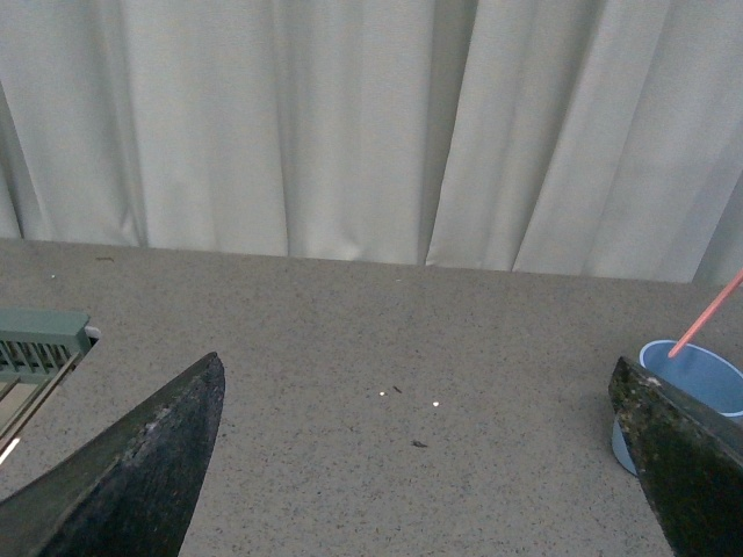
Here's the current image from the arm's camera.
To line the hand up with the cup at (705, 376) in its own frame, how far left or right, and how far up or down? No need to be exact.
Move 27cm to the right and 19cm down.
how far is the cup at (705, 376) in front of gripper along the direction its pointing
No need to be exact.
22cm from the fingertips.
